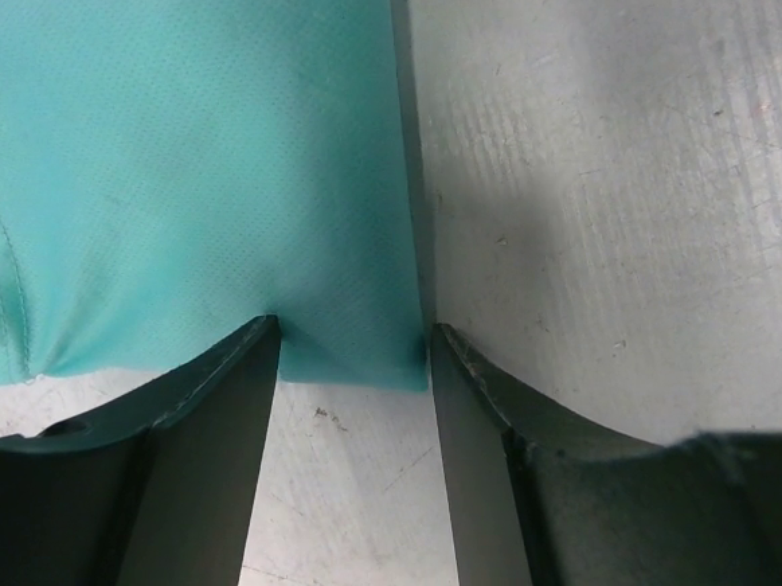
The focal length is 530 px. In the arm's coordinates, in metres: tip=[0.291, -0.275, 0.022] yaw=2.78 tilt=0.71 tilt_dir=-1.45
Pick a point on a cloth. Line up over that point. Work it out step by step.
Cloth: pixel (175, 165)
Going straight down, the gripper lands at: (354, 331)
Gap right in the image: about -0.049 m
Gap up in the image: about 0.046 m
Image right, in the arm's axes = (cos(yaw), sin(yaw)) = (cos(2.78), sin(2.78)) = (-0.935, 0.354)
Image up, in the arm's axes = (-sin(yaw), cos(yaw)) = (-0.354, -0.935)
Move = gap right * image right + gap up * image up = -0.049 * (-0.935, 0.354) + 0.046 * (-0.354, -0.935) = (0.030, -0.060) m
New position = tip + move = (0.291, -0.275) + (0.030, -0.060) = (0.321, -0.335) m
Distance to move = sqrt(0.030^2 + (-0.060)^2) = 0.067 m
Lined up before moving (within 0.02 m)? 0.067 >= 0.02, so no
